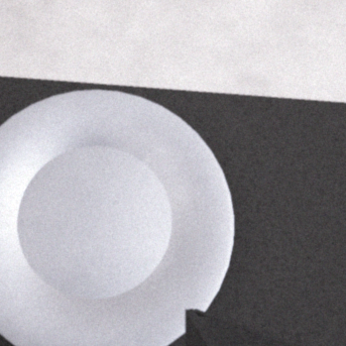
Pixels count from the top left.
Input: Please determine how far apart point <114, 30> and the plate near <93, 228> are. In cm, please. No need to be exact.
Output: 18
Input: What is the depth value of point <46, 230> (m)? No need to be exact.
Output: 0.33
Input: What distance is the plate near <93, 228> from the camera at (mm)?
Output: 332
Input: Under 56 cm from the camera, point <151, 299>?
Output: yes
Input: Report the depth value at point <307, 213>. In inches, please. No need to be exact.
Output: 14
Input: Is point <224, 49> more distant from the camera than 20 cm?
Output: yes
